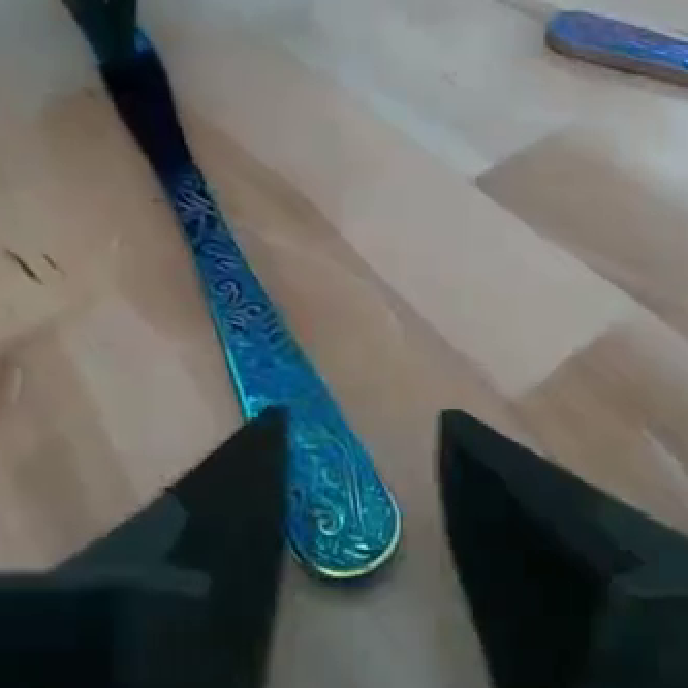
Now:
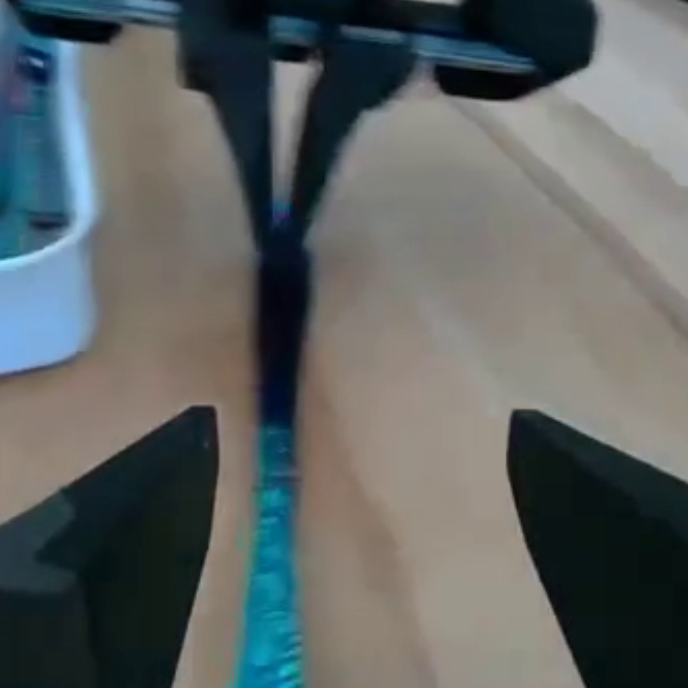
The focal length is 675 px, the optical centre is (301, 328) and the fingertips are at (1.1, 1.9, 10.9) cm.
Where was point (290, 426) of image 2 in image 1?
[191, 167]
